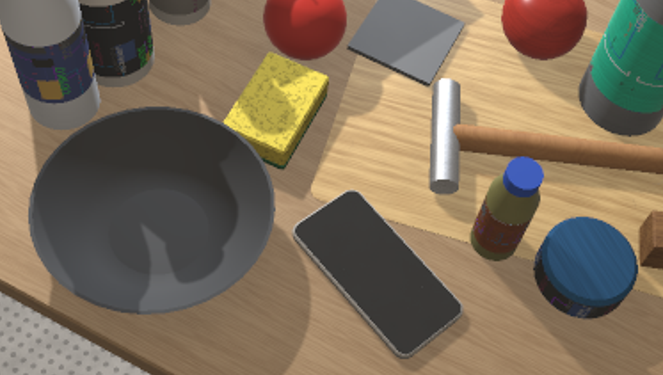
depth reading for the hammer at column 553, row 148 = 87 cm
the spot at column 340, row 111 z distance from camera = 90 cm
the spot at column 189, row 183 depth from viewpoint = 85 cm
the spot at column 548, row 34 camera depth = 90 cm
